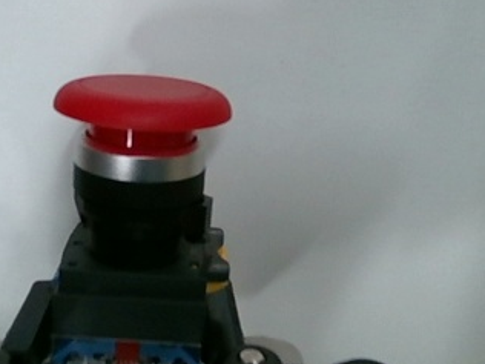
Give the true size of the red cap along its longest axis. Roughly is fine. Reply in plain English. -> The longest measurement of the red cap is around 37 mm.
